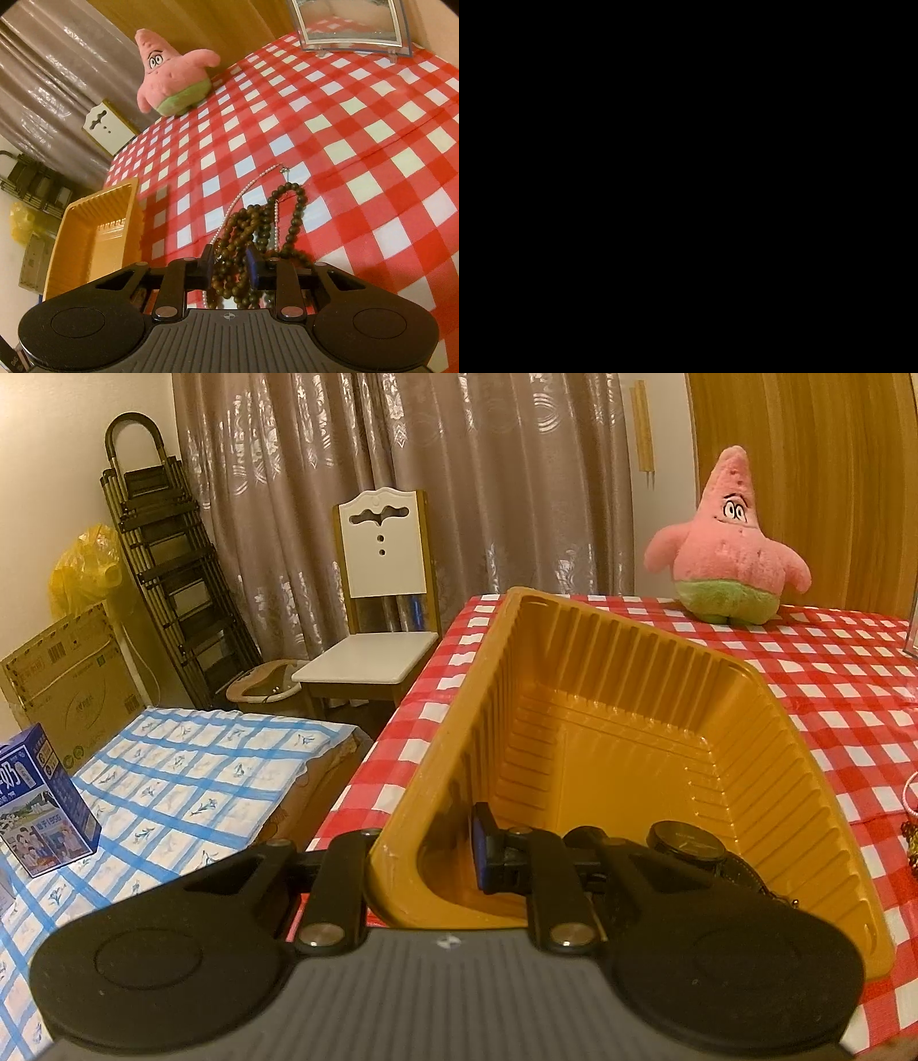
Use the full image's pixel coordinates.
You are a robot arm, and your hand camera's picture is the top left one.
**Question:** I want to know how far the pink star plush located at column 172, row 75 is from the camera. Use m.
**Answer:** 0.408 meters

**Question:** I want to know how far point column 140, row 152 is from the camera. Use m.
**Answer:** 0.550 meters

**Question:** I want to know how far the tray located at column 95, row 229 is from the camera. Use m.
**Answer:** 0.400 meters

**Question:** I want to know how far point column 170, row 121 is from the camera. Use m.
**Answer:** 0.545 meters

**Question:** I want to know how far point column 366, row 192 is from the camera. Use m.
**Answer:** 0.166 meters

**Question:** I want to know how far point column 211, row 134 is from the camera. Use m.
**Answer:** 0.373 meters

